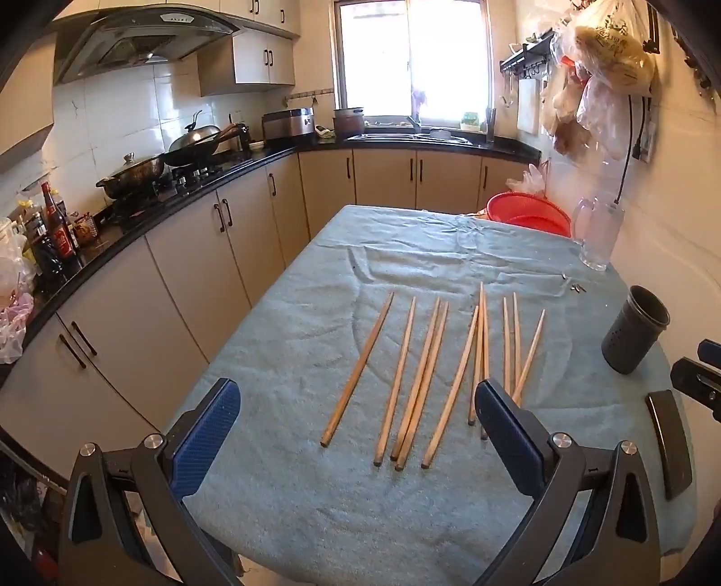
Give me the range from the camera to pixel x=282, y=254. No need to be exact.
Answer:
Pixel x=282, y=254 sits 1.6m from the camera.
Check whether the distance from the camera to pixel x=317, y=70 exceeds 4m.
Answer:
no
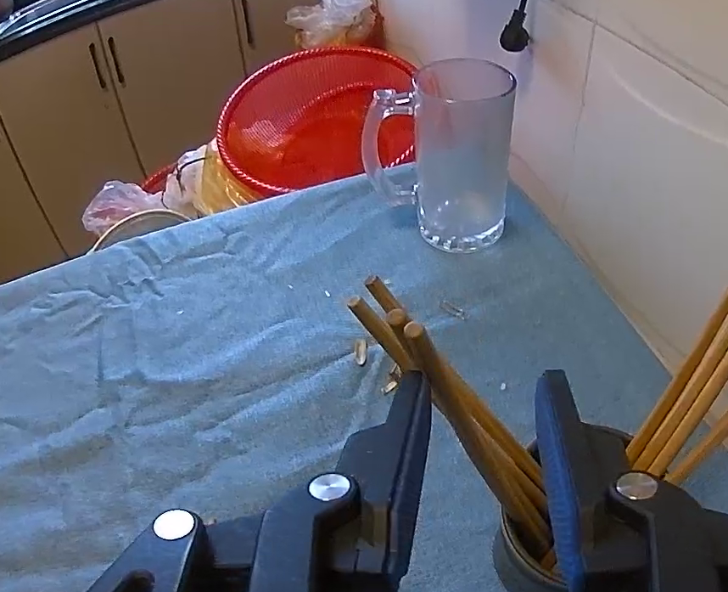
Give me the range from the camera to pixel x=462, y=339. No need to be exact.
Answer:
Pixel x=462, y=339 sits 0.4m from the camera.
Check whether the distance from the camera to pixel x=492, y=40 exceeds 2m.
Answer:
no
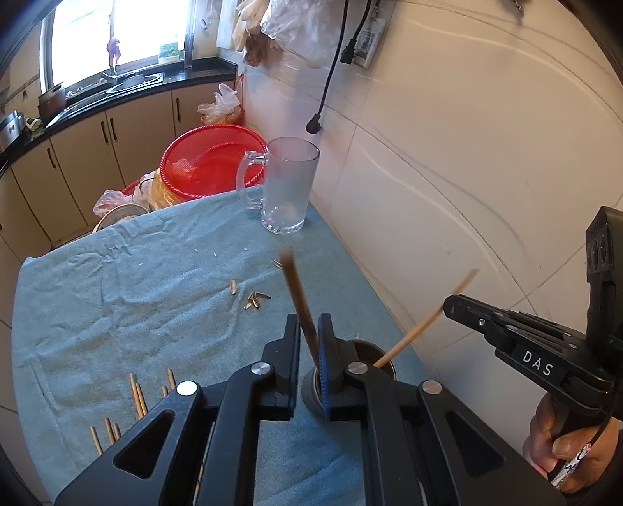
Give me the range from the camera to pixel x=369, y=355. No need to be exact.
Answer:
Pixel x=369, y=355 sits 0.2m from the camera.
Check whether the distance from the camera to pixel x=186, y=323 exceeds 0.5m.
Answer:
no
